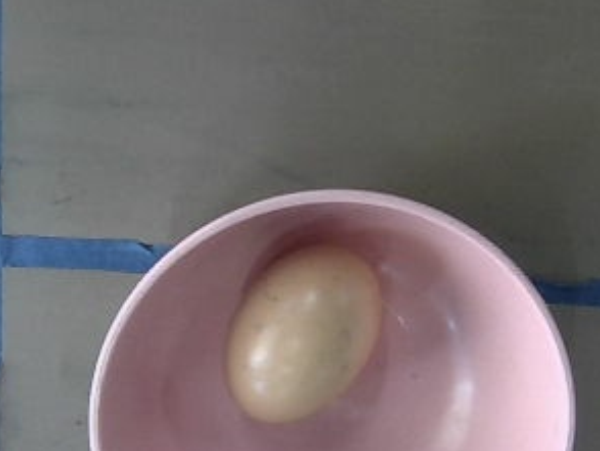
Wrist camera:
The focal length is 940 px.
A string stretched from the point at x=35, y=309 to the point at x=127, y=68 would measure 3.3 in.
The z-distance from the camera to the point at x=390, y=164 is 12.0 in.
The point at x=160, y=254 is at a depth of 12.2 in.
In camera coordinates, the point at x=207, y=11 has a depth of 11.6 in.
Taking depth into account, the point at x=70, y=174 and the point at x=525, y=201 are 5.8 in apart.
The camera is separated from the point at x=525, y=201 by 12.0 in.
